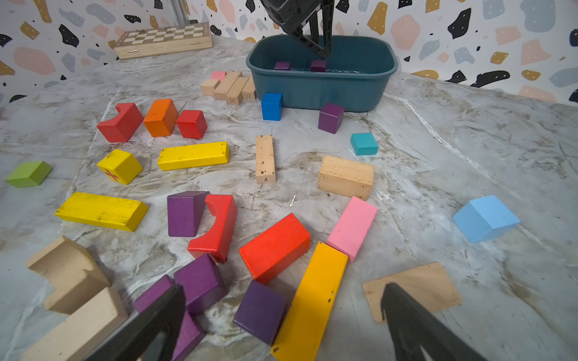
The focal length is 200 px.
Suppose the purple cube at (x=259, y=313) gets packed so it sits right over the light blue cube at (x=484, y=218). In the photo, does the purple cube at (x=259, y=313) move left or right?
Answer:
right
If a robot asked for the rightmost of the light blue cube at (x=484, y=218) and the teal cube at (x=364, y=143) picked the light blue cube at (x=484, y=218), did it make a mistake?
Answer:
no
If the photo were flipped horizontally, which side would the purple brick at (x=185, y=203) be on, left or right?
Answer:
right
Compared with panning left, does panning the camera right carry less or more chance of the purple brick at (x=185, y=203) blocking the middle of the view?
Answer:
less
